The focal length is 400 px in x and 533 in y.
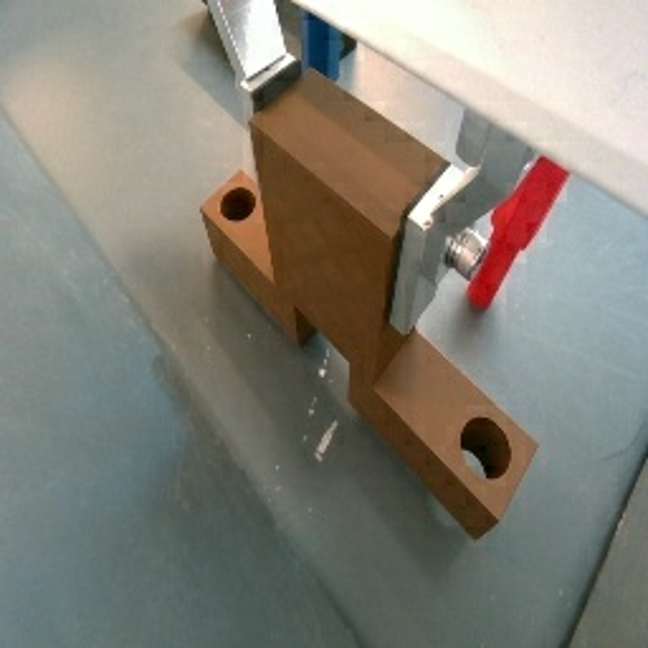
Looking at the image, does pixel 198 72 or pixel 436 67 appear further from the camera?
pixel 198 72

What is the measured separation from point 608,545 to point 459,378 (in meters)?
0.095

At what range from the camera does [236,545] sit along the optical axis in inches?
6.09

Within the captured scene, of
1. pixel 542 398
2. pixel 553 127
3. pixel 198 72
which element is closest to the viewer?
pixel 553 127

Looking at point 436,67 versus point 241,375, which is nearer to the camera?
point 436,67

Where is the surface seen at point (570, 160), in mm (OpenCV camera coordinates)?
(42, -20, 65)

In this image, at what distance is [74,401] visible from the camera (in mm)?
157

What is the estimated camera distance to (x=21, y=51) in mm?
316

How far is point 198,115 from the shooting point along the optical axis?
0.289 meters

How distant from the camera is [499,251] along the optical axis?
0.195 m

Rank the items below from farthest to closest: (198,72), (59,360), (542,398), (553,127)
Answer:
(198,72) → (542,398) → (59,360) → (553,127)

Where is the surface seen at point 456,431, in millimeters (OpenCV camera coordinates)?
(56, 32, 157)

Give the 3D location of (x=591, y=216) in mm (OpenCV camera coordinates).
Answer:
(178, -52, 254)

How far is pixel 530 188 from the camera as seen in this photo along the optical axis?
0.165m

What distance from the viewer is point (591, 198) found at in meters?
0.260

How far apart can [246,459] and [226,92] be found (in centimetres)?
21.3

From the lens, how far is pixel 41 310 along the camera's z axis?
179 millimetres

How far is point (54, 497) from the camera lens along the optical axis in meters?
0.130

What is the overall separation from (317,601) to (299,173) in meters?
0.125

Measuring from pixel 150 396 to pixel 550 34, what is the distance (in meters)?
0.175

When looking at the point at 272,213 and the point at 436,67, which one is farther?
the point at 272,213

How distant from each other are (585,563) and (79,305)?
256mm

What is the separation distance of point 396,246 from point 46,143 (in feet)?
0.928
